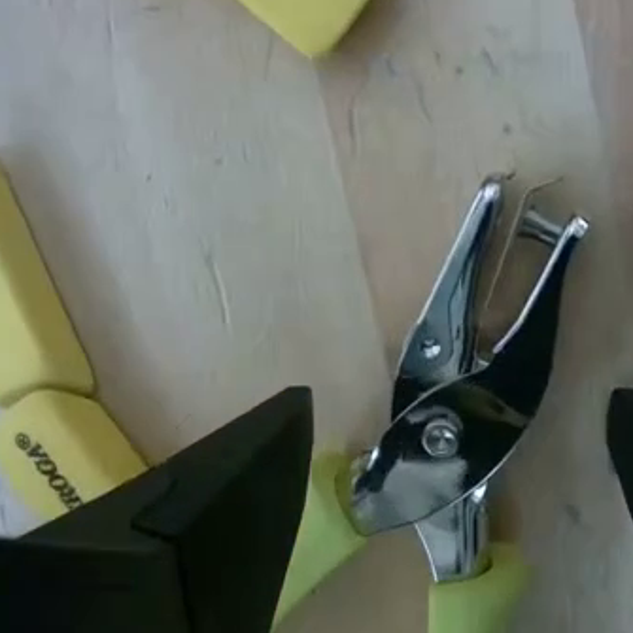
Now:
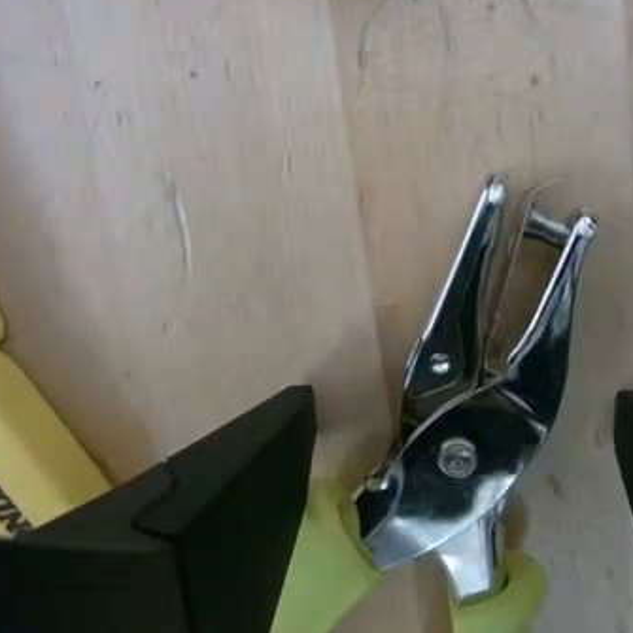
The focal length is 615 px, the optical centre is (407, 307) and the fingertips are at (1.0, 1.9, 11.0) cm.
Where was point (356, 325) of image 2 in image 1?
[368, 362]
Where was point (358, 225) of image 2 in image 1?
[362, 275]
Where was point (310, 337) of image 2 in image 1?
[327, 373]
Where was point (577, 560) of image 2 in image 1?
[580, 572]
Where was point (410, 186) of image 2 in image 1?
[404, 236]
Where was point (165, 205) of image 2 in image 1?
[205, 271]
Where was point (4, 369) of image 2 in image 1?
[94, 414]
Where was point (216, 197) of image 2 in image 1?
[244, 261]
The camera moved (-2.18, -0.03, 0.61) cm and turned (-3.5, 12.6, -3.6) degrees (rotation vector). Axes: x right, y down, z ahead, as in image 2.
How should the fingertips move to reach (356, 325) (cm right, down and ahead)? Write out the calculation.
In image 1: (368, 362)
Lens distortion: small
Without the rotation = (368, 362) rotated by (3.5, -12.6, 3.6) degrees = (226, 319)
Disparity in x = 226 − 356 = -130 px
Pixels from centre = 226 − 407 = -181 px
Depth = (focal length × move right − pixels from centre × move ahead) ÷ disparity = (615 × (-2.18) − (-181) × 0.61) ÷ (-130) = (-1340.7 − (-110.41)) ÷ (-130) = -1230.29 ÷ (-130) = 9.5 cm
Right of the camera = (x − centre x) × depth ÷ focal length = (356 − 407) × 9.5 ÷ 615 = -0.8 cm
Down from the camera = (y − centre y) × depth ÷ focal length = (325 − 307) × 9.5 ÷ 615 = 0.3 cm
From the fingertips = (right, down, depth) − fingertips = (-0.8, 0.3, 9.5) − (1.0, 1.9, 11.0) = (-1.8, -1.6, -1.5) cm
Is that point where the fingertips would close? no
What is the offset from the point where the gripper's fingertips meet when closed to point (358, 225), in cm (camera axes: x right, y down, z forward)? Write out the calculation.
In image 1: (362, 275)
Lens distortion: small
Without the rotation = (362, 275) rotated by (3.5, -12.6, 3.6) degrees = (224, 228)
Disparity in x = 224 − 358 = -134 px
Pixels from centre = 224 − 407 = -183 px
Depth = (focal length × move right − pixels from centre × move ahead) ÷ disparity = (615 × (-2.18) − (-183) × 0.61) ÷ (-134) = (-1340.7 − (-111.63)) ÷ (-134) = -1229.07 ÷ (-134) = 9.2 cm
Right of the camera = (x − centre x) × depth ÷ focal length = (358 − 407) × 9.2 ÷ 615 = -0.7 cm
Down from the camera = (y − centre y) × depth ÷ focal length = (225 − 307) × 9.2 ÷ 615 = -1.2 cm
From the fingertips = (right, down, depth) − fingertips = (-0.7, -1.2, 9.2) − (1.0, 1.9, 11.0) = (-1.7, -3.1, -1.8) cm
Is that point where the fingertips would close? no
